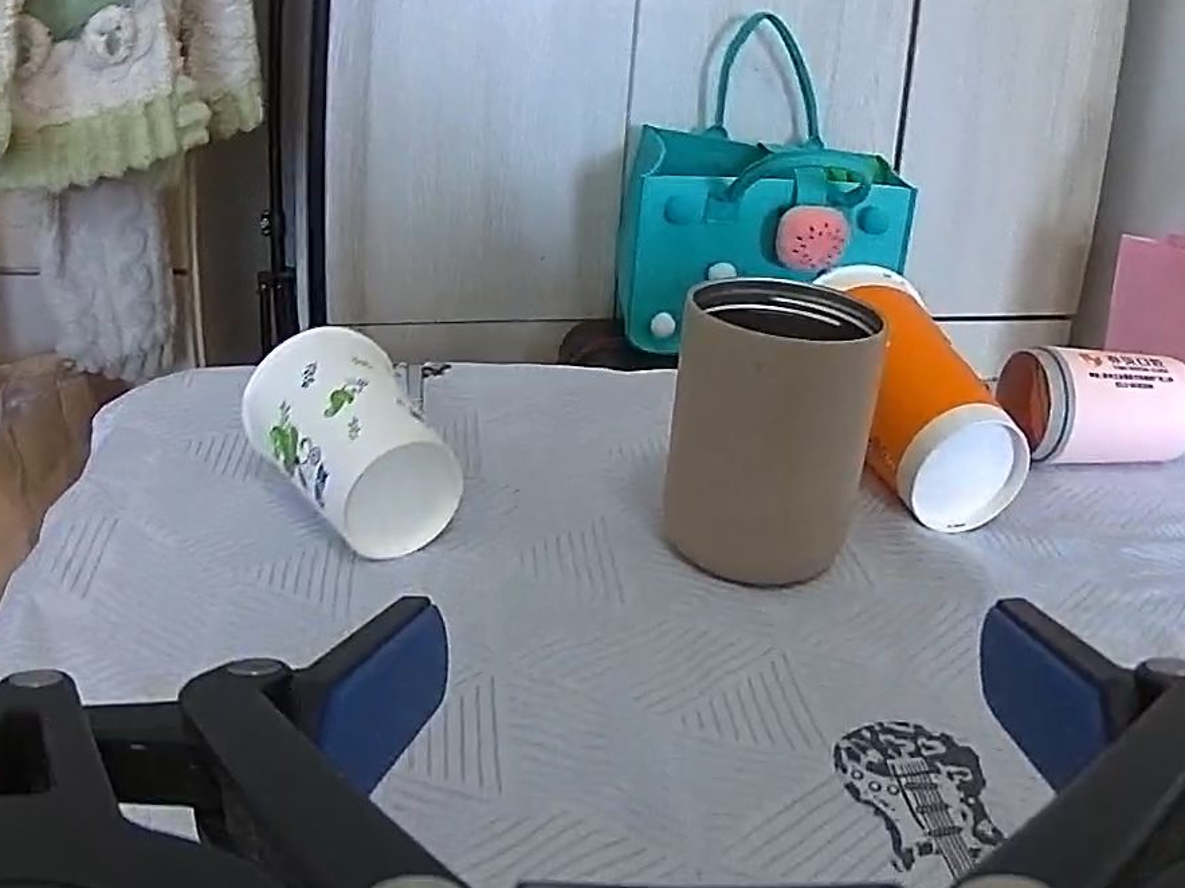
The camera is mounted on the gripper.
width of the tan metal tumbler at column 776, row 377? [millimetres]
Probably around 71 millimetres.
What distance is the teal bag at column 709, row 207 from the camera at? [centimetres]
It's roughly 95.5 centimetres from the lens.
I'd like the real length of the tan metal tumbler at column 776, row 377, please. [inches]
My estimate is 4.5 inches.
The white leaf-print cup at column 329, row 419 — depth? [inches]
The white leaf-print cup at column 329, row 419 sits about 13.8 inches away.
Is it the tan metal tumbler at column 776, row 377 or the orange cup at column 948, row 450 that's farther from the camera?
the orange cup
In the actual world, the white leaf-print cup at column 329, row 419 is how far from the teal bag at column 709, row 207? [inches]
approx 25.5 inches
